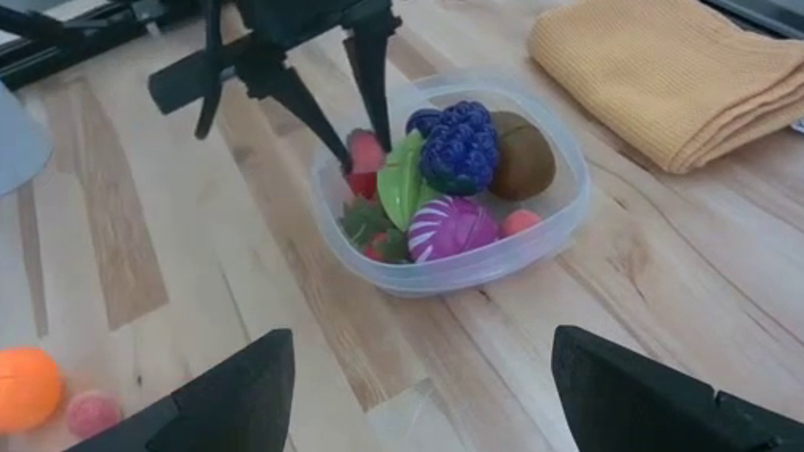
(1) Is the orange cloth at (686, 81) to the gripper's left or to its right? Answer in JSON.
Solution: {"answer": "right"}
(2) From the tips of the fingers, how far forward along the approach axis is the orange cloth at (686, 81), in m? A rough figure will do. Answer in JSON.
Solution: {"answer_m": 0.30}
